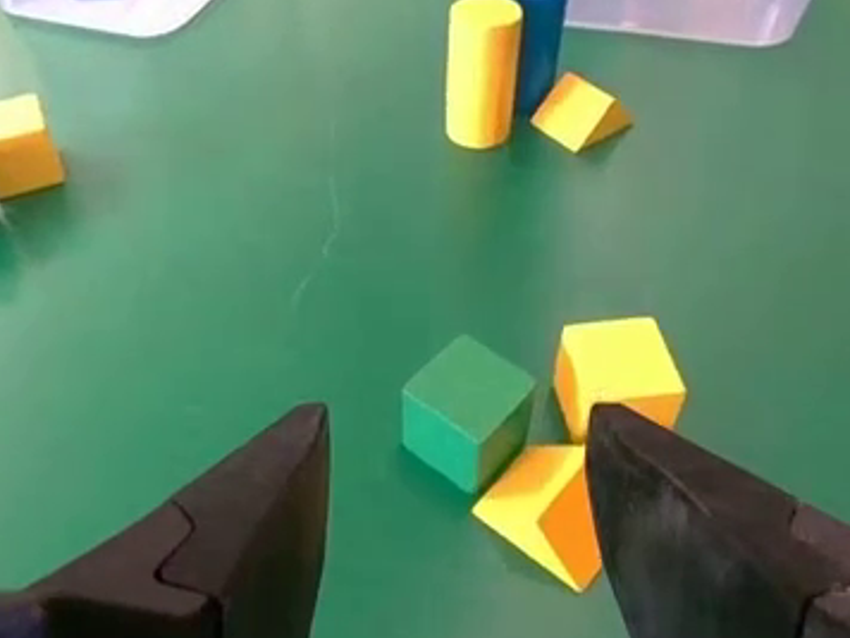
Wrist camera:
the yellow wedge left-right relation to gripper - right
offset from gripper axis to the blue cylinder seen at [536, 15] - 0.049 m right, 0.061 m up
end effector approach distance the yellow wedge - 0.085 m
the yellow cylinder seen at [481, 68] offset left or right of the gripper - 0.025 m right
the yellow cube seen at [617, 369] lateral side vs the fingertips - right
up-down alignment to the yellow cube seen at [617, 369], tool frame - 0.041 m down
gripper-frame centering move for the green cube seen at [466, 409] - 0.010 m right, 0.048 m down
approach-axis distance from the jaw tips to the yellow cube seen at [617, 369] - 0.116 m
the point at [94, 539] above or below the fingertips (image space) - below
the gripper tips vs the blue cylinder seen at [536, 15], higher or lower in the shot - lower
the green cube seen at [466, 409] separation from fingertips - 0.115 m
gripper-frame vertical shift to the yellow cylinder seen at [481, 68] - 0.039 m up
